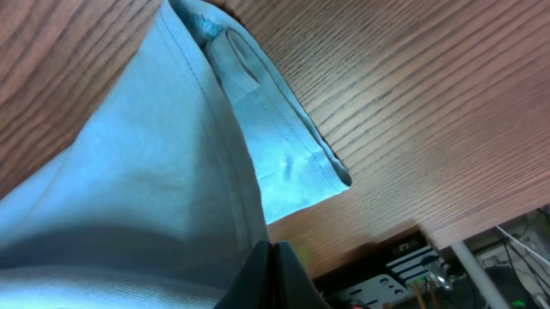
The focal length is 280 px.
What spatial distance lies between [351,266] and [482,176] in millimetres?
166

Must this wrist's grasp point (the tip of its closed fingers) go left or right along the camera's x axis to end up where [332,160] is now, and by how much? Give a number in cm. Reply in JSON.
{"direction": "right", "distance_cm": 4.8}

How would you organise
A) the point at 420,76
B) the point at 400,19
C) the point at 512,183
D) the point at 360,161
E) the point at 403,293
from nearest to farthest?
the point at 400,19
the point at 420,76
the point at 360,161
the point at 512,183
the point at 403,293

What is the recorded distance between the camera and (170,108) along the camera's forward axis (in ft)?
0.572

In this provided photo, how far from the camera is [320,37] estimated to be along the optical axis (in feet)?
0.542

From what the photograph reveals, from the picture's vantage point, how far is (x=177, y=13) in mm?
152

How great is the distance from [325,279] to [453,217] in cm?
15.8

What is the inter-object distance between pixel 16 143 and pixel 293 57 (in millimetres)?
205

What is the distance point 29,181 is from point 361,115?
0.261 meters

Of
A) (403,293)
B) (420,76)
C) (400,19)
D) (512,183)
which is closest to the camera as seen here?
(400,19)

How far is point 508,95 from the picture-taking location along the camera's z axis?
19.8cm

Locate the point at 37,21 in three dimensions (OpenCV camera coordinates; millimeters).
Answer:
(-128, -72, 150)

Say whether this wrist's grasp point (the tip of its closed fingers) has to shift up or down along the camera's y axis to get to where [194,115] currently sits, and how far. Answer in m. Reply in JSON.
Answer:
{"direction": "up", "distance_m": 0.058}

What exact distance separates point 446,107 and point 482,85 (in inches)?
1.02

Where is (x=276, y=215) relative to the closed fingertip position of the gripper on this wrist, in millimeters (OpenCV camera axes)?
(4, 23, 164)

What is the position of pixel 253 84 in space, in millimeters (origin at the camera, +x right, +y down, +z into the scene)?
(-12, -44, 179)

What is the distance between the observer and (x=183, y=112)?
0.174 m

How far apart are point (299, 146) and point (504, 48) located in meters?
0.146

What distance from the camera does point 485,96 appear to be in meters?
0.197

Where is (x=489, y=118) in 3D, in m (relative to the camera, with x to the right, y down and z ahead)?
(0.165, -0.026, 0.210)

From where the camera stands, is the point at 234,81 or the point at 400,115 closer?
the point at 234,81

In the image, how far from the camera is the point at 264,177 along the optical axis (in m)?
0.228

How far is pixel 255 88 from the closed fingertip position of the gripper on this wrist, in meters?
0.117

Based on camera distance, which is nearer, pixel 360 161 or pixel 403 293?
pixel 360 161

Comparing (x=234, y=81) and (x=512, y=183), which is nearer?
(x=234, y=81)

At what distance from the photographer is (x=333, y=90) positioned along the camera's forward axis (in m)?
0.187

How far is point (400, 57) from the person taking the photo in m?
0.176
